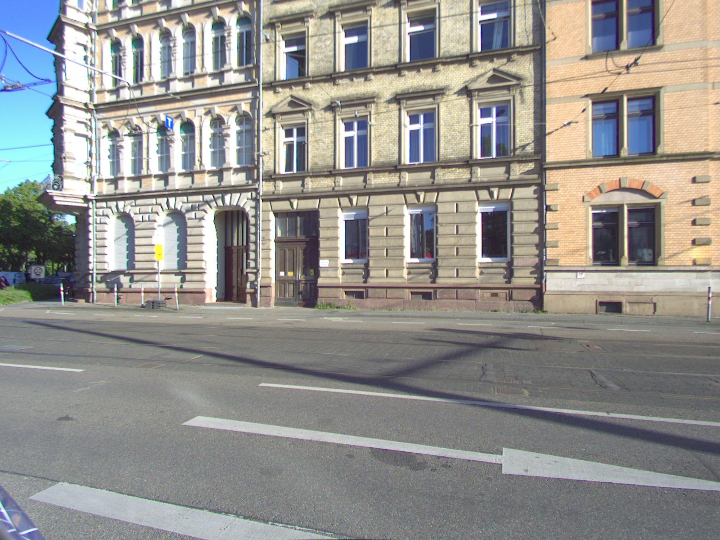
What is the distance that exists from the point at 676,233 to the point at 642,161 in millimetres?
2445

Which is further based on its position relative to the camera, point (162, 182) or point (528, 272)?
point (162, 182)

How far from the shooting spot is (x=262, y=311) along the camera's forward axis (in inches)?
707

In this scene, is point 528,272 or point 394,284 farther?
point 394,284

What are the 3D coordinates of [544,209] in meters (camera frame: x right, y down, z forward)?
(6.33, -2.00, 15.56)

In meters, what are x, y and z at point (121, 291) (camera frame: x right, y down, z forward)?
(-11.01, 0.96, 20.46)

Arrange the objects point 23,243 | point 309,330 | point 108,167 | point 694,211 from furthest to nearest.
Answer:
point 23,243 → point 108,167 → point 694,211 → point 309,330

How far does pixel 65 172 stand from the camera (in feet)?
67.6

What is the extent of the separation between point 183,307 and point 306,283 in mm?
5686

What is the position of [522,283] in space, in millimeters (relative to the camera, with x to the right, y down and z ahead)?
(5652, 452, 15796)

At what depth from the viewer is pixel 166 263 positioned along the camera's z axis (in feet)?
66.5

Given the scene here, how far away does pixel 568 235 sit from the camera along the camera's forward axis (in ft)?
50.2

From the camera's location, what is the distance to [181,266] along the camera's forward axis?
2006 centimetres

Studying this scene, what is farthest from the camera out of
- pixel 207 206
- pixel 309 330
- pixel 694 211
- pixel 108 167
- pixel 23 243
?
pixel 23 243

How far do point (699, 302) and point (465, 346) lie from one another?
384 inches

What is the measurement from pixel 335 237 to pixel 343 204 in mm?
1294

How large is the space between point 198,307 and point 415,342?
12444mm

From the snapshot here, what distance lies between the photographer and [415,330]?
11.8 m

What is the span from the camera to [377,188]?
17.1 m

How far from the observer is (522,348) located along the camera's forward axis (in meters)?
8.87

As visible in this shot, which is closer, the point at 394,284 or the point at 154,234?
the point at 394,284

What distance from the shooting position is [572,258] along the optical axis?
15.3 metres

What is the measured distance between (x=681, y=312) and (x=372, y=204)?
1069 centimetres
